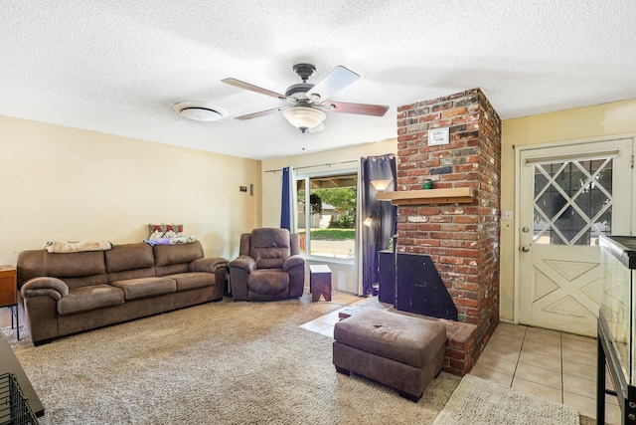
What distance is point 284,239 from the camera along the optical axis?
16.8 feet

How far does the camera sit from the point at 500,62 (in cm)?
222

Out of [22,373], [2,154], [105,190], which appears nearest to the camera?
[22,373]

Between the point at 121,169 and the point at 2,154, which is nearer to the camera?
the point at 2,154

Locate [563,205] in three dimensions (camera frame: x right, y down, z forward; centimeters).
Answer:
(261, -7, 323)

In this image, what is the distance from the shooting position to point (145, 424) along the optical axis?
1847mm

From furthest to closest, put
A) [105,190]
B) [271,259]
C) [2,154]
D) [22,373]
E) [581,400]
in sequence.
[271,259] → [105,190] → [2,154] → [581,400] → [22,373]

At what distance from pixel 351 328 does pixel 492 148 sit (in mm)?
2345

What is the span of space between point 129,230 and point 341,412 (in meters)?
3.91

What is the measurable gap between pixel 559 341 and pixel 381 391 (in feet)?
6.89

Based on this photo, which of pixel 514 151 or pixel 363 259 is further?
pixel 363 259

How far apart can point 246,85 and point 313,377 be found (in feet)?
7.15

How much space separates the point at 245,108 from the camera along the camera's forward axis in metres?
3.21

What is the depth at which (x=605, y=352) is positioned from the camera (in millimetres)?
1490

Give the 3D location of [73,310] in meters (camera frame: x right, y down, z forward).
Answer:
(-2.50, 1.00, 3.11)

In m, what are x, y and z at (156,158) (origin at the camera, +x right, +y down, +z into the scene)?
(-2.47, -0.82, 4.66)

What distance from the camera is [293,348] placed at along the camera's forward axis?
2.87 meters

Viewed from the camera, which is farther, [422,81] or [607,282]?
[422,81]

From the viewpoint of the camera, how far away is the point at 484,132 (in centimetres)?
286

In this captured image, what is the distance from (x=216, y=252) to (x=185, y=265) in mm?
935

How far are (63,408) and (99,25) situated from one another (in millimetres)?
2424

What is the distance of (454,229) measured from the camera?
2.79 metres

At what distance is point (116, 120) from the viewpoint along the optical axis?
3.59 meters
